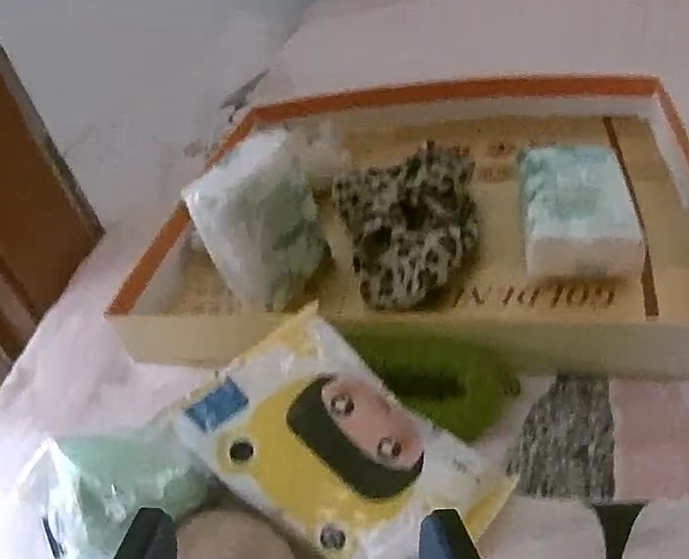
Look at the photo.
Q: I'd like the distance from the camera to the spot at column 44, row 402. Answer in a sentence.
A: The camera sees the spot at column 44, row 402 at a depth of 0.295 m.
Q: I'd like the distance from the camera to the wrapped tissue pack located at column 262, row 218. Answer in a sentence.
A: The camera sees the wrapped tissue pack located at column 262, row 218 at a depth of 0.264 m.
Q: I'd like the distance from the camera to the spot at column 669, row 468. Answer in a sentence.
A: The camera sees the spot at column 669, row 468 at a depth of 0.187 m.
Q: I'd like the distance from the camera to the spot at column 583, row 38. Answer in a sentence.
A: The camera sees the spot at column 583, row 38 at a depth of 0.504 m.
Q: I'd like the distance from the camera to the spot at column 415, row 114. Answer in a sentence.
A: The camera sees the spot at column 415, row 114 at a depth of 0.409 m.
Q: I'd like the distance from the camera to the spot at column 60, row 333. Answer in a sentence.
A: The camera sees the spot at column 60, row 333 at a depth of 0.341 m.
